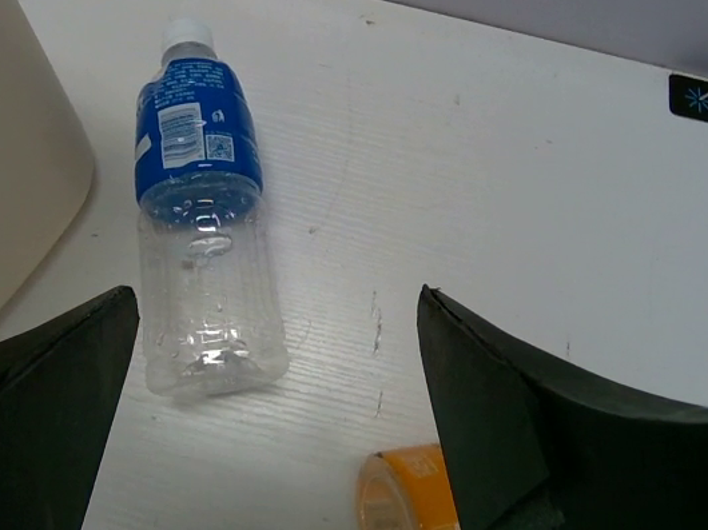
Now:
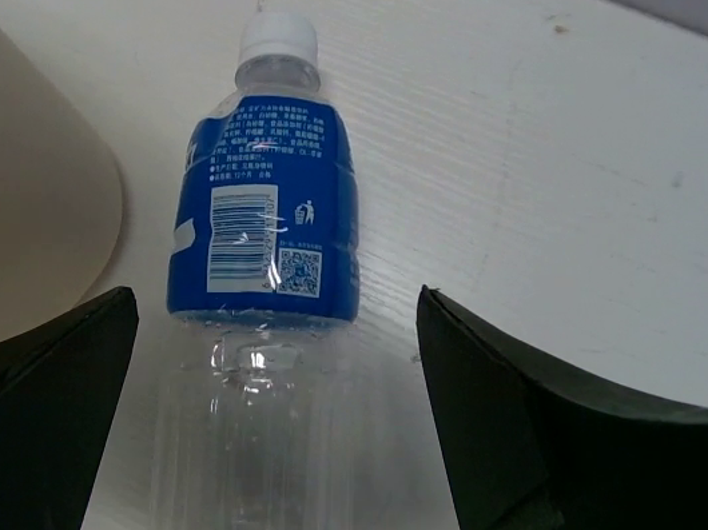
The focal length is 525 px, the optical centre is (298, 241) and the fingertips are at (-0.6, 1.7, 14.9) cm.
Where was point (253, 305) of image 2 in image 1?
[193, 169]
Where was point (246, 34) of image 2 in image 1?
[165, 35]
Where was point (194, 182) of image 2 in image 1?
[145, 114]
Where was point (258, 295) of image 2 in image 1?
[196, 162]
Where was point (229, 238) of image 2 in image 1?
[173, 136]
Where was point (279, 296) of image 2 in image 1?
[209, 161]
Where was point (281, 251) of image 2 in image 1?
[206, 136]
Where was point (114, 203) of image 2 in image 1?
[85, 160]
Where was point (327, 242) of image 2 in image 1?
[235, 132]
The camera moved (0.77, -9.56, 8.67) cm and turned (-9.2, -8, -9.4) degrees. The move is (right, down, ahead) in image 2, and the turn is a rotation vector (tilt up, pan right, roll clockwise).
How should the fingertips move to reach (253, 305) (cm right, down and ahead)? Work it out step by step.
Same point in image 1: (193, 169)
Lens distortion: small
Corrected for the turn = (193, 169) rotated by (9.2, 8, 9.4) degrees = (285, 72)
Disparity in y = 72 - 305 = -233 px
Pixels from centre = 72 - 241 = -169 px
Depth = (focal length · move down - pixels from centre · move ahead) / disparity = (525 · (-9.56) - (-169) · 8.67) / (-233) = (-5019 - (-1465.23)) / (-233) = -3553.77 / (-233) = 15.3 cm
Right of the camera = (x - centre x) · depth / focal length = (253 - 298) · 15.3 / 525 = -1.3 cm
Down from the camera = (y - centre y) · depth / focal length = (305 - 241) · 15.3 / 525 = 1.9 cm
From the fingertips = (right, down, depth) - fingertips = (-1.3, 1.9, 15.3) - (-0.6, 1.7, 14.9) = (-0.7, 0.2, 0.4) cm
Between the fingers? yes
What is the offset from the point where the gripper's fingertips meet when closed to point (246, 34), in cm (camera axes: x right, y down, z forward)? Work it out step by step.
Same point in image 1: (165, 35)
Lens distortion: small
Corrected for the turn = (165, 35) rotated by (9.2, 8, 9.4) degrees = (277, -78)
Disparity in y = -78 - 34 = -112 px
Pixels from centre = -78 - 241 = -319 px
Depth = (focal length · move down - pixels from centre · move ahead) / disparity = (525 · (-9.56) - (-319) · 8.67) / (-112) = (-5019 - (-2765.73)) / (-112) = -2253.27 / (-112) = 20.1 cm
Right of the camera = (x - centre x) · depth / focal length = (246 - 298) · 20.1 / 525 = -2.0 cm
Down from the camera = (y - centre y) · depth / focal length = (34 - 241) · 20.1 / 525 = -7.9 cm
From the fingertips = (right, down, depth) - fingertips = (-2.0, -7.9, 20.1) - (-0.6, 1.7, 14.9) = (-1.4, -9.6, 5.2) cm
Between the fingers? no
